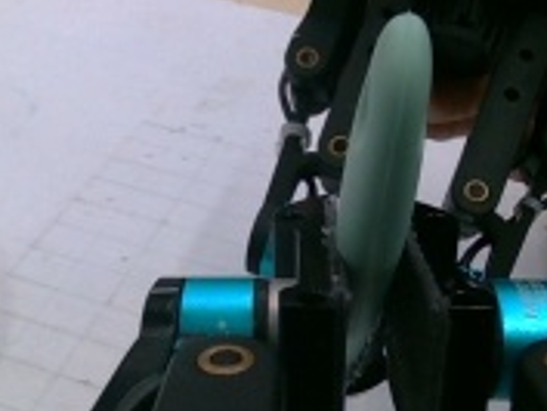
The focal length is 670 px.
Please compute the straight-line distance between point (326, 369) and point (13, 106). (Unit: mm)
370
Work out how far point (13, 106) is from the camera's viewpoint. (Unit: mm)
404
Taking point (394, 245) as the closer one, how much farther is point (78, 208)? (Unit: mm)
249
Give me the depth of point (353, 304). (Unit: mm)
92
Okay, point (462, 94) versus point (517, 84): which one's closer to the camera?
point (517, 84)
